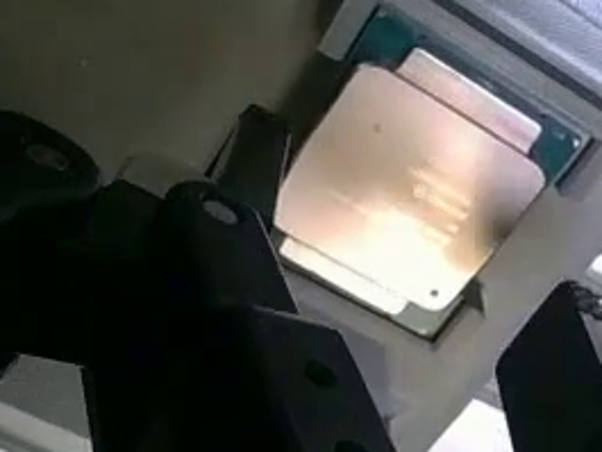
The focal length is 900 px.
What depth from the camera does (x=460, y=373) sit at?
7.98 inches

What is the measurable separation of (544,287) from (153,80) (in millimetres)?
91

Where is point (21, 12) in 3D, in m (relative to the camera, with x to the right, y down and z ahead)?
(-0.051, -0.039, 0.171)

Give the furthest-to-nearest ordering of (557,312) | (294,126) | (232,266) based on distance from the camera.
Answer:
(294,126), (557,312), (232,266)

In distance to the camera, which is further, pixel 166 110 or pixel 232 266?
pixel 166 110

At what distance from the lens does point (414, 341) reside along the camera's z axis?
189 millimetres

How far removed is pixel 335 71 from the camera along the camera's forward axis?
17.0 cm

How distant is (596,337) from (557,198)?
1.95 inches

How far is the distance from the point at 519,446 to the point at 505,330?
63mm

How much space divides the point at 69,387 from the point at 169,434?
131mm

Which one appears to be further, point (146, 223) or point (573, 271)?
point (573, 271)

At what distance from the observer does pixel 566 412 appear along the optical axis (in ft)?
0.422

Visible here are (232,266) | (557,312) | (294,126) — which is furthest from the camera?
(294,126)

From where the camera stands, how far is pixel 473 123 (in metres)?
0.160

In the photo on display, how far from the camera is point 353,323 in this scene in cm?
18.8

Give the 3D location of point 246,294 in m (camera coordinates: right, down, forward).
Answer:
(-0.006, 0.007, 0.096)

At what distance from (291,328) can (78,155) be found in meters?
0.037

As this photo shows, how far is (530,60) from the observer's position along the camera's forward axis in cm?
16.0

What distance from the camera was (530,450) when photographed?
0.132 m

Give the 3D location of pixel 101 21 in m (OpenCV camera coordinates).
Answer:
(-0.036, -0.037, 0.171)

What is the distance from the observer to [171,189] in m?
0.117

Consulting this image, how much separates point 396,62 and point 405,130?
0.040ft
